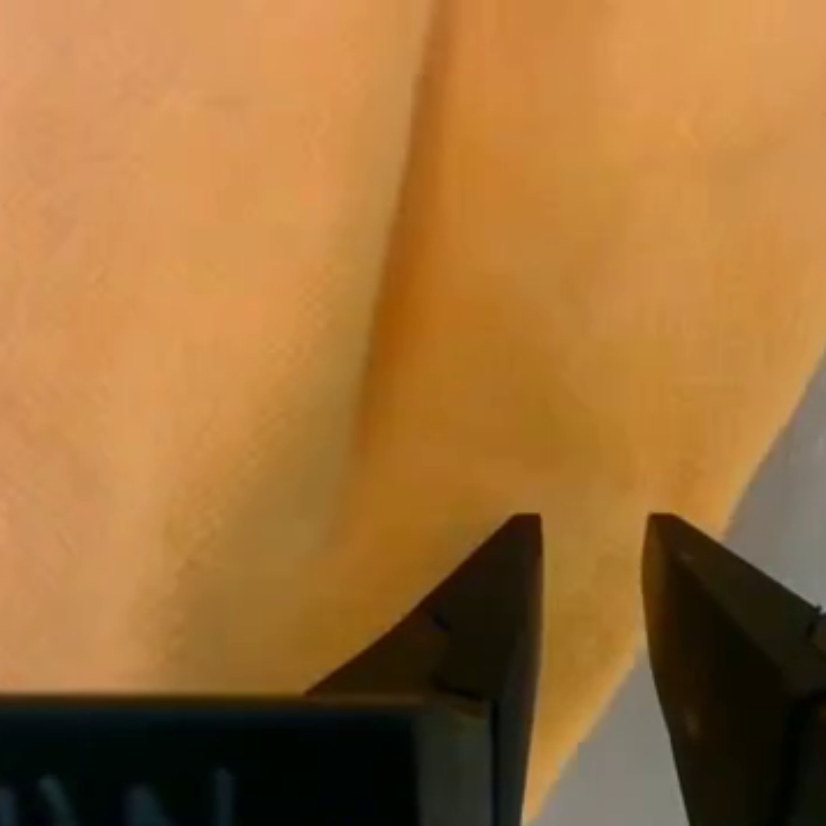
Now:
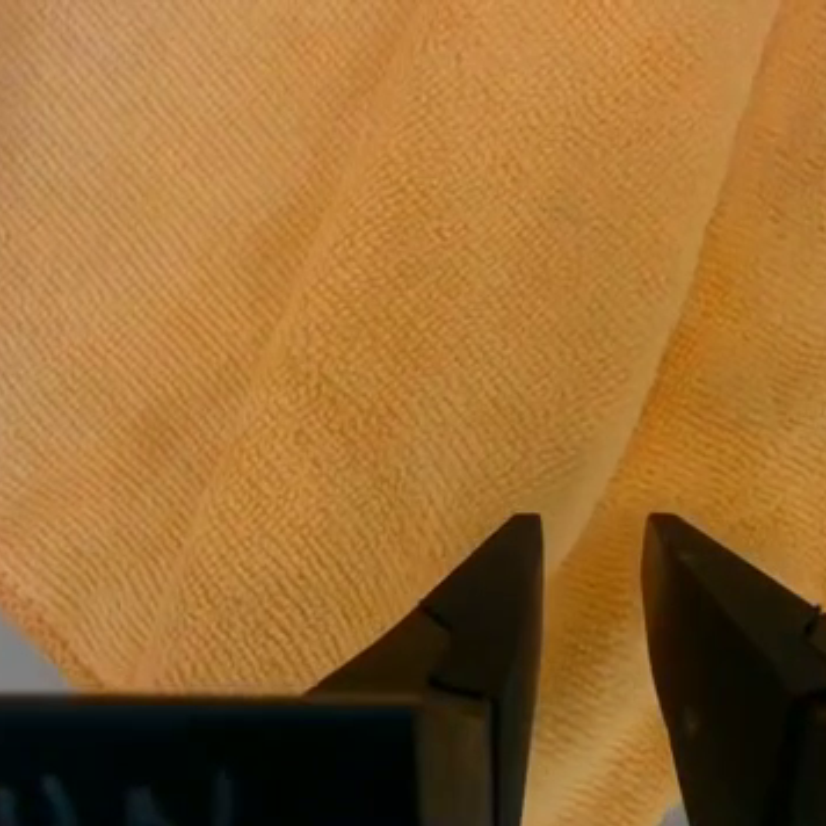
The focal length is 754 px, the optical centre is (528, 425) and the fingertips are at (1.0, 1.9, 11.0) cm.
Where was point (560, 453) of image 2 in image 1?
[290, 397]
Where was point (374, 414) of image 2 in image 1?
[54, 399]
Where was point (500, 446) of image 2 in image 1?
[209, 404]
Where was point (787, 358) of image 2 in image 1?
[571, 228]
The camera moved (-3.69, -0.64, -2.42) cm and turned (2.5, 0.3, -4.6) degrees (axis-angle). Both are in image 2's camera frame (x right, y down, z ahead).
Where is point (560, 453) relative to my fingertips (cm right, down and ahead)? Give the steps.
Same point in image 1: (290, 397)
Lens distortion: small
Without the rotation = (290, 397) rotated by (-2.5, -0.3, 4.6) degrees = (288, 411)
Parallax in x = 288 - 560 = -272 px
Pixels from centre = 288 - 528 = -240 px
Depth = (focal length * move right - pixels from centre * move ahead) / parallax = (754 * (-3.69) - (-240) * (-2.42)) / (-272) = (-2782.26 - 580.8) / (-272) = -3363.06 / (-272) = 12.4 cm
Right of the camera = (x - centre x) * depth / focal length = (560 - 528) * 12.4 / 754 = 0.5 cm
Down from the camera = (y - centre y) * depth / focal length = (453 - 425) * 12.4 / 754 = 0.5 cm
Offset = (right, down, depth) - fingertips = (0.5, 0.5, 12.4) - (1.0, 1.9, 11.0) = (-0.5, -1.4, 1.4) cm
Between the fingers? no
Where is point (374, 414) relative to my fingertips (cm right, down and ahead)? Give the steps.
Same point in image 1: (54, 399)
Lens distortion: small
Without the rotation = (54, 399) rotated by (-2.5, -0.3, 4.6) degrees = (52, 394)
Parallax in x = 52 - 374 = -322 px
Pixels from centre = 52 - 528 = -476 px
Depth = (focal length * move right - pixels from centre * move ahead) / parallax = (754 * (-3.69) - (-476) * (-2.42)) / (-322) = (-2782.26 - 1151.92) / (-322) = -3934.18 / (-322) = 12.2 cm
Right of the camera = (x - centre x) * depth / focal length = (374 - 528) * 12.2 / 754 = -2.5 cm
Down from the camera = (y - centre y) * depth / focal length = (414 - 425) * 12.2 / 754 = -0.2 cm
Offset = (right, down, depth) - fingertips = (-2.5, -0.2, 12.2) - (1.0, 1.9, 11.0) = (-3.5, -2.1, 1.2) cm
Between the fingers? no
